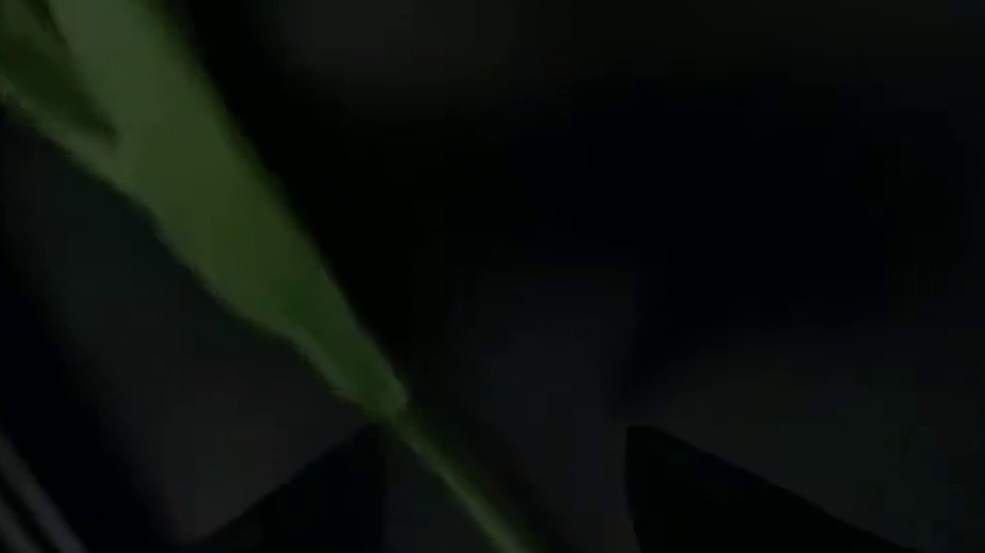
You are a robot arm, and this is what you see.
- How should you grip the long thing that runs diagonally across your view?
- Gently, without squeezing hard
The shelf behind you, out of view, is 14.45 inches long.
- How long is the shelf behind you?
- 14.45 inches
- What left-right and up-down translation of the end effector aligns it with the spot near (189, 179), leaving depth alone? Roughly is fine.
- Left: 5 cm / up: 5 cm.
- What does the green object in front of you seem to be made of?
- Possibly plant material, but it's unclear
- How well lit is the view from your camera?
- Very dark and dim
